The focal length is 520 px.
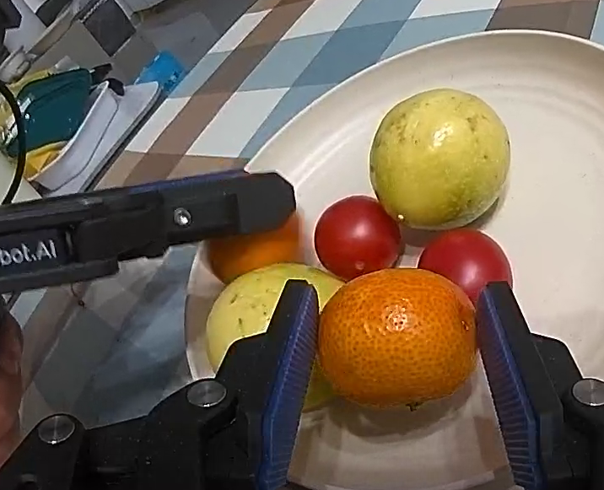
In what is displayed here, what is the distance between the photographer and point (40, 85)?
2.711 ft

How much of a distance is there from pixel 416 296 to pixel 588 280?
2.67 inches

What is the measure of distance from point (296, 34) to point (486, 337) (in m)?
0.353

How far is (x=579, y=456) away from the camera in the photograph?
65 millimetres

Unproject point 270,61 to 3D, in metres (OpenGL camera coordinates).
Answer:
(-0.028, 0.142, -0.388)

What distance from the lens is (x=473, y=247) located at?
14.5 cm

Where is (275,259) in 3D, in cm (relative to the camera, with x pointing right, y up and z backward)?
(-0.9, -0.5, -18.5)

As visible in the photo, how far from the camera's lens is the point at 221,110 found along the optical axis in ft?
1.245

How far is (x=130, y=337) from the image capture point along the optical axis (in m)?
0.269

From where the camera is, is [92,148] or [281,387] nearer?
[281,387]

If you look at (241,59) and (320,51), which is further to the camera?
(241,59)

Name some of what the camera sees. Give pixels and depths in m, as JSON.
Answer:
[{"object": "tomatoes", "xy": [466, 257], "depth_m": 0.144}]

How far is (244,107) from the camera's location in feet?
1.179

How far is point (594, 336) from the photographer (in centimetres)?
13.2

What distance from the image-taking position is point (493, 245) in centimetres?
14.6

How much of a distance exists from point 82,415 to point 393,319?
214 mm

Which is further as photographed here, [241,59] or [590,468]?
[241,59]

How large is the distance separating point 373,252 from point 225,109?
235 mm
